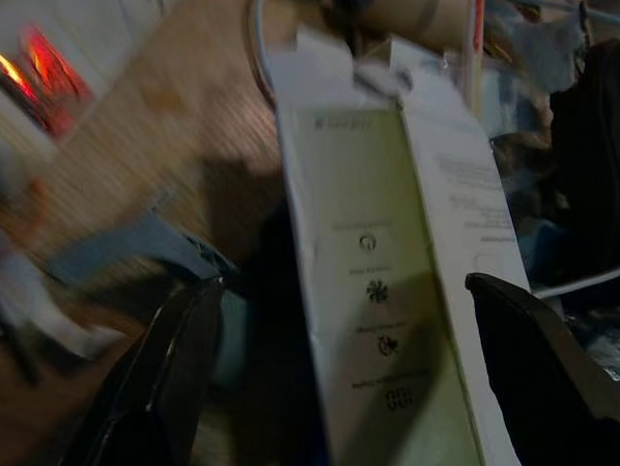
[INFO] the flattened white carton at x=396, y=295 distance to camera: 12.4 cm
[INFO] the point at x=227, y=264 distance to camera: 15.2 cm
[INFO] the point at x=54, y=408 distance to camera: 11.6 cm
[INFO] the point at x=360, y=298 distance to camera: 12.0 cm
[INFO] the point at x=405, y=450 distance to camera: 11.1 cm
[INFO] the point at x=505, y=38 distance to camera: 25.8 cm
